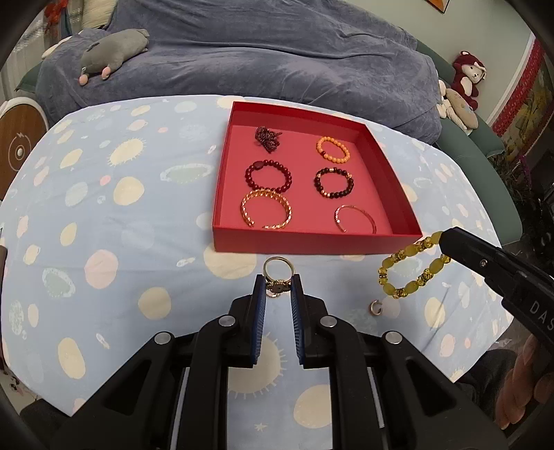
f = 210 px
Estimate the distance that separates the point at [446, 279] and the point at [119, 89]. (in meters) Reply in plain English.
The 3D distance between the point at [446, 279] and the point at [119, 89] comes to 1.180m.
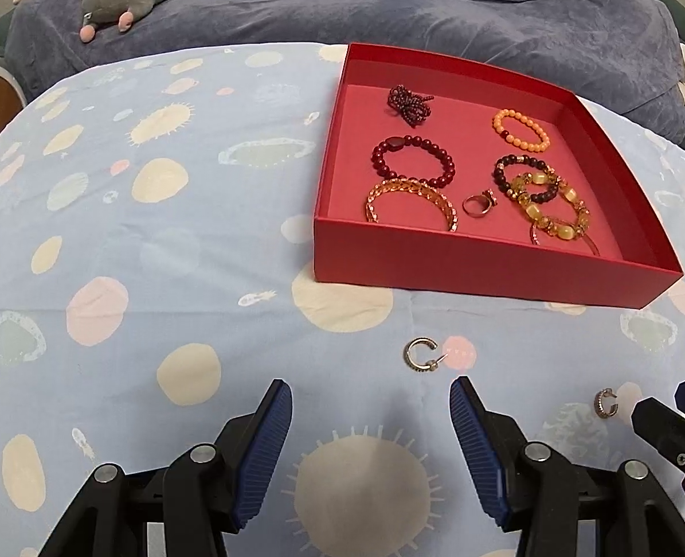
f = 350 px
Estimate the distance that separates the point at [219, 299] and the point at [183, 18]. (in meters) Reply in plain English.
The 3D distance between the point at [219, 299] and the point at [183, 18] comes to 0.894m.
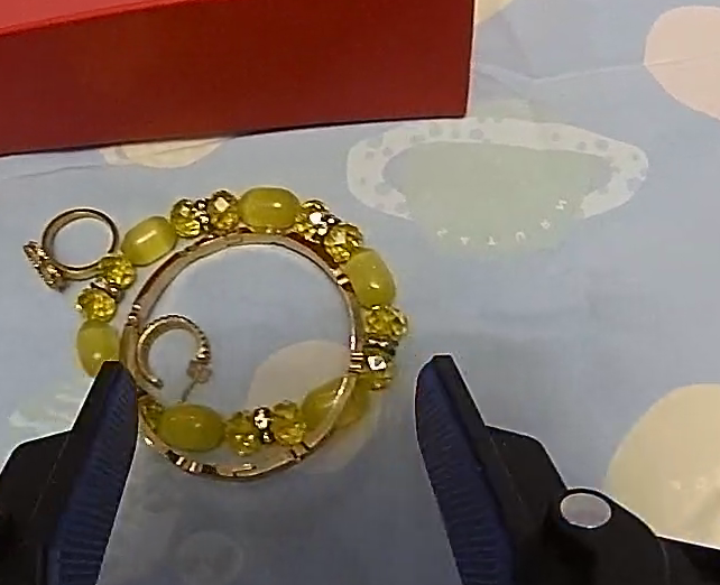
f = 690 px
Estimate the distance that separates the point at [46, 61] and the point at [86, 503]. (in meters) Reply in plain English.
The 3D distance between the point at [46, 61] and the point at [86, 503] comes to 0.107m.
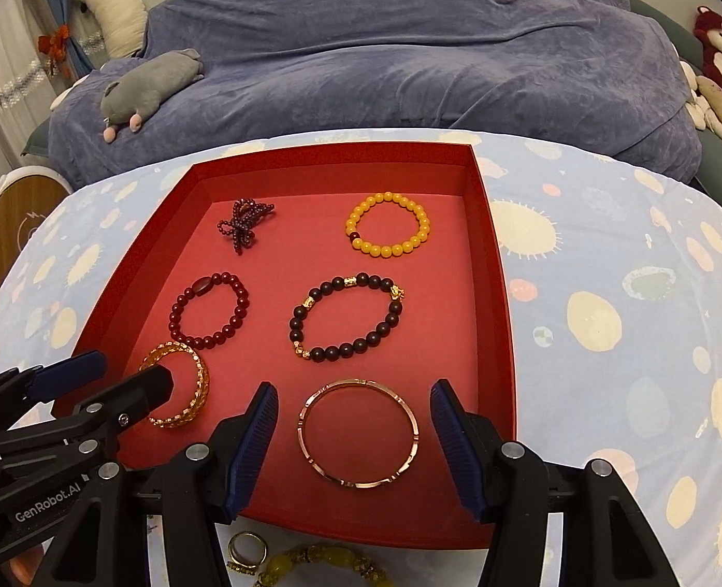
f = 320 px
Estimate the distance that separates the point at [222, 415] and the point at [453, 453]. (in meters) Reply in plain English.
The 3D distance between the point at [222, 415] and the point at [453, 453] comes to 0.133m.
